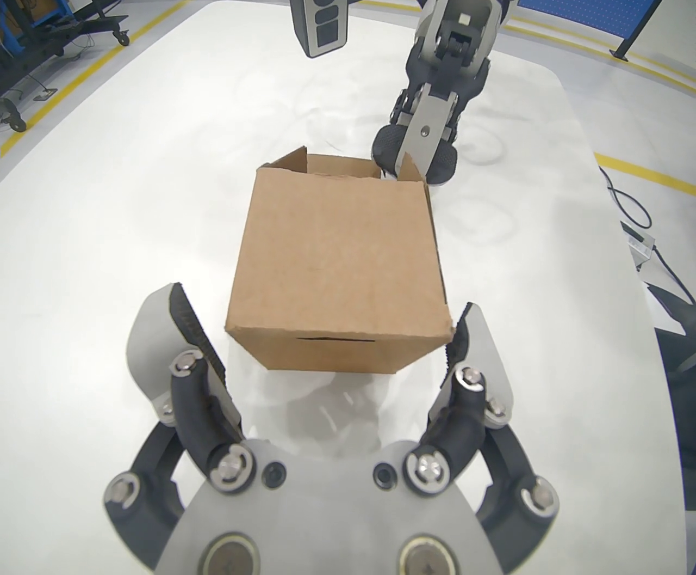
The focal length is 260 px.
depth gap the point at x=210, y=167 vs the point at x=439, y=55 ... 0.090 m.
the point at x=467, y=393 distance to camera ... 0.078 m.
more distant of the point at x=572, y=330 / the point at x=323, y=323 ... The point at x=572, y=330.
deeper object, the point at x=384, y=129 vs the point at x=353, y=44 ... The point at x=353, y=44.
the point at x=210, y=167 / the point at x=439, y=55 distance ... 0.195 m.
